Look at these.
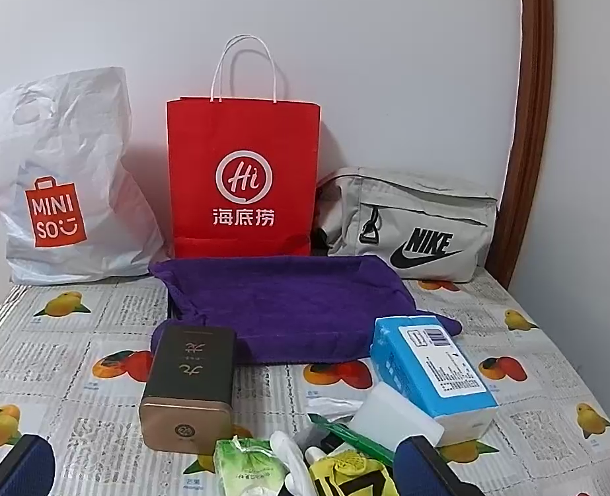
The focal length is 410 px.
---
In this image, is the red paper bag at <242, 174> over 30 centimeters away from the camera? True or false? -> true
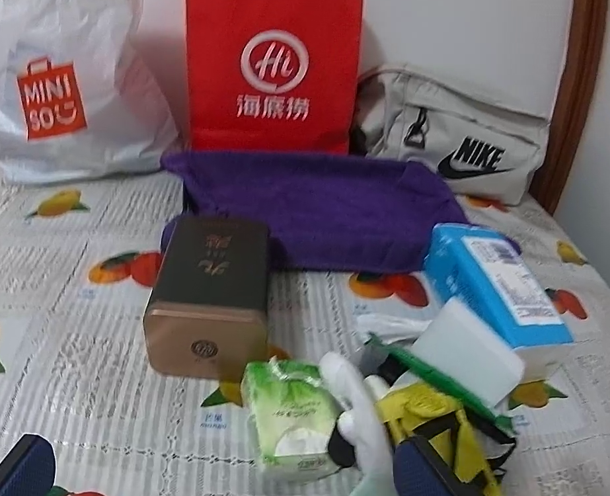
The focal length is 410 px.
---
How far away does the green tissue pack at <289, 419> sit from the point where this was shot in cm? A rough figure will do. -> 23 centimeters
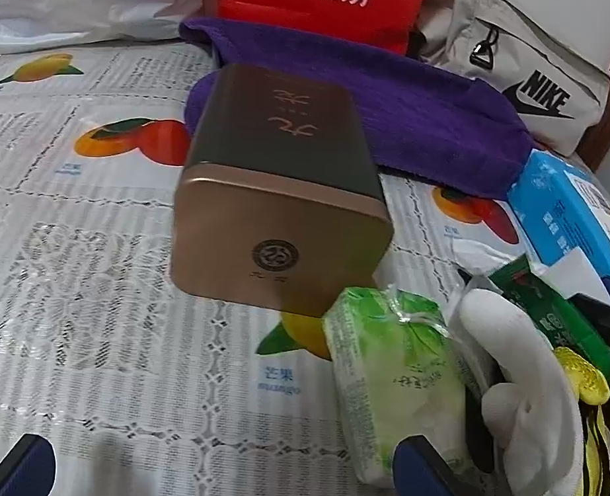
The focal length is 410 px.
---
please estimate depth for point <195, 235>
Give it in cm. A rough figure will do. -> 15 centimeters
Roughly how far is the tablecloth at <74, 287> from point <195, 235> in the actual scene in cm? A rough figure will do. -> 6 centimeters
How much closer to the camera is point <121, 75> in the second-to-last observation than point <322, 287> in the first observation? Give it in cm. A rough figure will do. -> 22 centimeters
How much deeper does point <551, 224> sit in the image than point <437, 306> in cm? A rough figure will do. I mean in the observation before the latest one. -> 26 centimeters
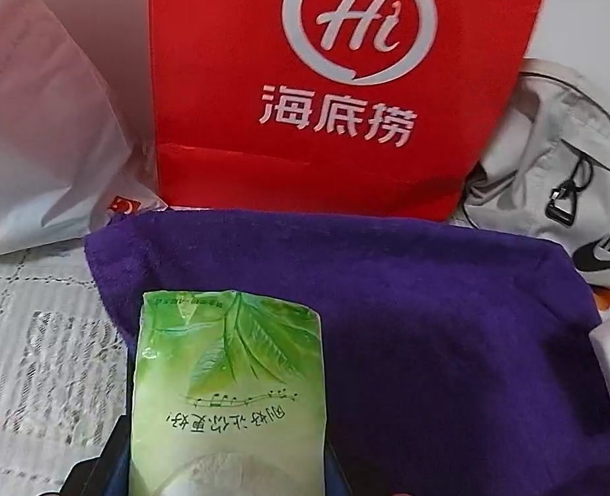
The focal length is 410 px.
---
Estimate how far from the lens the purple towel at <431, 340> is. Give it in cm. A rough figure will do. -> 25 centimeters
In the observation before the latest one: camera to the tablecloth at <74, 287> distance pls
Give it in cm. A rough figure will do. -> 15 centimeters
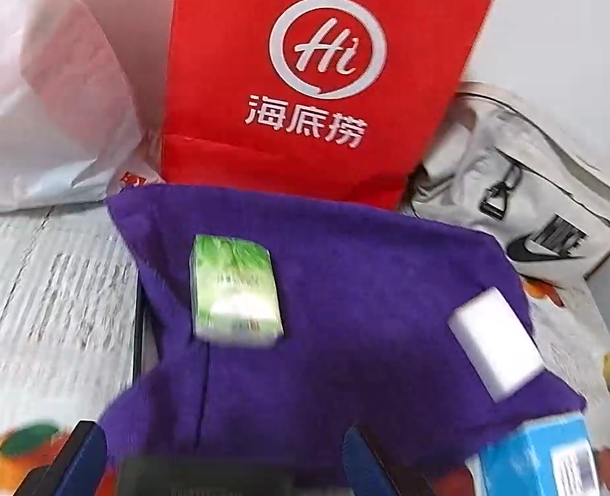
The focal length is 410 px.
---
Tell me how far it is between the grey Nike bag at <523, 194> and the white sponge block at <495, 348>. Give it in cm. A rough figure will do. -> 18 centimeters
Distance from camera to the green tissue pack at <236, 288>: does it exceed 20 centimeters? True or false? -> true
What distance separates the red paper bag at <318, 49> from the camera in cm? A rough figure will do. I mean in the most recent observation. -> 28 centimeters
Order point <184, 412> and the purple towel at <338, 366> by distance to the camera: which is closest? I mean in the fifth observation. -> point <184, 412>
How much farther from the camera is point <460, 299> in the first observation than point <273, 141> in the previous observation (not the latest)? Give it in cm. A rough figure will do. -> 43 centimeters
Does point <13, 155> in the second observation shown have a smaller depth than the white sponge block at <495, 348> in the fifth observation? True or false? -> false
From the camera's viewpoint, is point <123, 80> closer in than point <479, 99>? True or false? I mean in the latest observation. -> true
